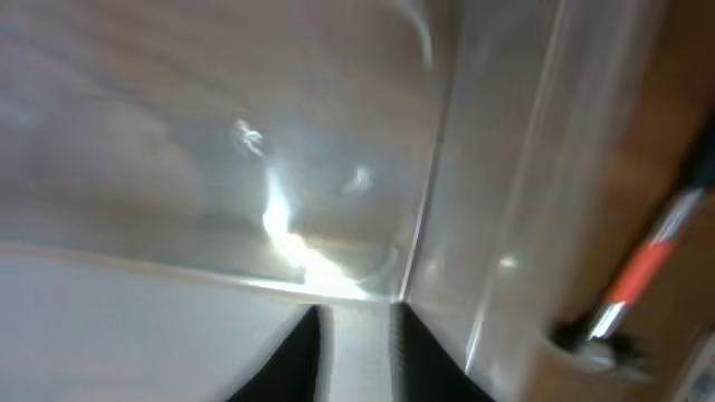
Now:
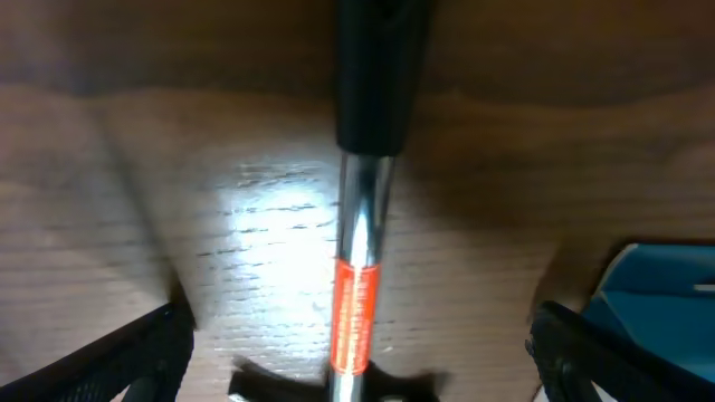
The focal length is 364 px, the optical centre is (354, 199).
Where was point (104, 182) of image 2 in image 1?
[543, 189]
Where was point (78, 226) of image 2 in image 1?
[516, 205]
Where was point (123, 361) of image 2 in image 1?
on the gripper
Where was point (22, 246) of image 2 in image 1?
[483, 207]
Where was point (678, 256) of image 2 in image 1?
out of view
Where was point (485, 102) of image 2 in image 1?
out of view
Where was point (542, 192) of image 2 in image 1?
out of view
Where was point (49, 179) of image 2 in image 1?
[522, 182]
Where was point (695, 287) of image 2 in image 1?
out of view
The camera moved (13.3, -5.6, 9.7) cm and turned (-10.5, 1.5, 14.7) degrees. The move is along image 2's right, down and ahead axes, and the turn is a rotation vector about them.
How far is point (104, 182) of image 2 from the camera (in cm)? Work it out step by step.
Same point in image 1: (543, 189)
Lens distortion: small
With the camera's turn undone = (543, 189) rotated by (10.5, -1.5, -14.7) degrees = (520, 74)
Disparity in x = 520 − 104 = 416 px
Pixels from centre = 520 − 354 = 166 px
Depth = (focal length × move right − pixels from centre × move ahead) ÷ disparity = (364 × 13.3 − 166 × 9.7) ÷ 416 = (4841.2 − 1610.2) ÷ 416 = 3231 ÷ 416 = 7.8 cm
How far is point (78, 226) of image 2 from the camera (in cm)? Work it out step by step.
Same point in image 1: (516, 205)
Lens distortion: small
With the camera's turn undone = (516, 205) rotated by (10.5, -1.5, -14.7) degrees = (496, 98)
Disparity in x = 496 − 78 = 418 px
Pixels from centre = 496 − 354 = 142 px
Depth = (focal length × move right − pixels from centre × move ahead) ÷ disparity = (364 × 13.3 − 142 × 9.7) ÷ 418 = (4841.2 − 1377.4) ÷ 418 = 3463.8 ÷ 418 = 8.3 cm
